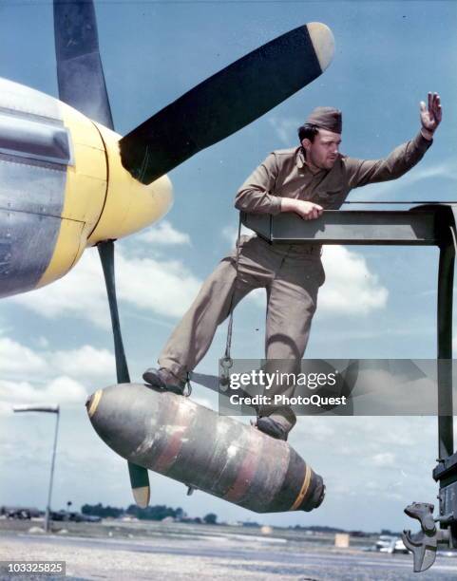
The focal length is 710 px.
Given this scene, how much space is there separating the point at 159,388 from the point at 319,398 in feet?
4.26

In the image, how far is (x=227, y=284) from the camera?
229 inches

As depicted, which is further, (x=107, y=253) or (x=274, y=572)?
(x=274, y=572)

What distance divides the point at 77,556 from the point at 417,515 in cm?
840

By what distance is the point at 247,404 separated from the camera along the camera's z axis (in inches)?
218

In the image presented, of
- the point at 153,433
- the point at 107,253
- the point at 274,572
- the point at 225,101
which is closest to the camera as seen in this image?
the point at 153,433

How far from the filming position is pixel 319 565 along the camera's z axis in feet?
42.2

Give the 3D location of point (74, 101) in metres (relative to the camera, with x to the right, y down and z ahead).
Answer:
(-1.75, -2.15, 8.05)

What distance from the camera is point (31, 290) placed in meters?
6.23

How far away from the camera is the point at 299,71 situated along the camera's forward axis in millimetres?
6098

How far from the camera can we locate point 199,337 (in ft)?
18.5

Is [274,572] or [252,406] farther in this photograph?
[274,572]

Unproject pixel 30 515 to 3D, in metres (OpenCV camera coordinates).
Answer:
(-16.48, 18.81, 59.19)

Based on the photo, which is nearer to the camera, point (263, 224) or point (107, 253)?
point (263, 224)

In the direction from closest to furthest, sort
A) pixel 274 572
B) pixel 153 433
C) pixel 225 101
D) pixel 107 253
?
pixel 153 433, pixel 225 101, pixel 107 253, pixel 274 572

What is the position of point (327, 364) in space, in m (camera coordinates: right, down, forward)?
(0.79, 0.59, 5.70)

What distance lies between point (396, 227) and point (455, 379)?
1369 millimetres

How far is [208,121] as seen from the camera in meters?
6.30

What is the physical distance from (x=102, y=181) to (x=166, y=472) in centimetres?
269

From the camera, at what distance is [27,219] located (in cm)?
584

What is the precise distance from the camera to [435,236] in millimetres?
5477

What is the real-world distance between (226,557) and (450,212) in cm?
1096

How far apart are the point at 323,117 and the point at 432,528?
3260 millimetres
